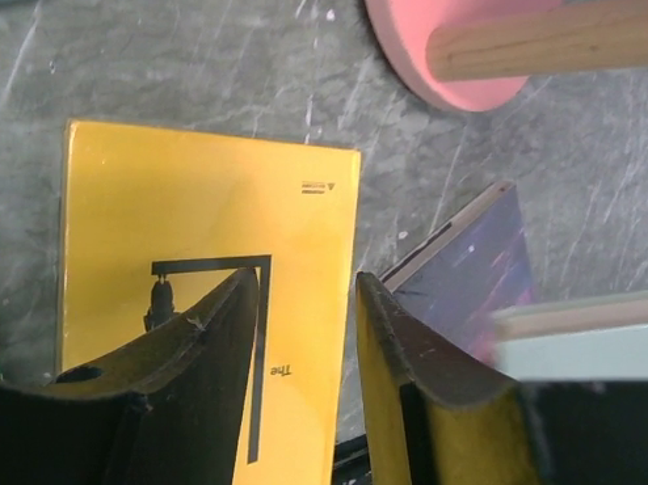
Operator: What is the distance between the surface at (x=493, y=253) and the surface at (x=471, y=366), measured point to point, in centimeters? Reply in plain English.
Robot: As the crow flies, the surface at (x=493, y=253) to the surface at (x=471, y=366) is 30.8 cm.
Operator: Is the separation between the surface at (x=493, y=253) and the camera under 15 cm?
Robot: no
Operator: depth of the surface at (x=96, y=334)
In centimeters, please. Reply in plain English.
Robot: The camera is separated from the surface at (x=96, y=334) by 20.6 cm.
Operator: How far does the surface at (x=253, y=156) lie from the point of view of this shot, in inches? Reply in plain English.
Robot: Along the camera's viewing axis, the surface at (x=253, y=156) is 9.4 in out.
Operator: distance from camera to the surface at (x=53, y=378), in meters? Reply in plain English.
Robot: The camera is separated from the surface at (x=53, y=378) by 0.210 m.
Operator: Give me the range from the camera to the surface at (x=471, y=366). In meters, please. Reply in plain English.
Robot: Along the camera's viewing axis, the surface at (x=471, y=366) is 0.082 m out.
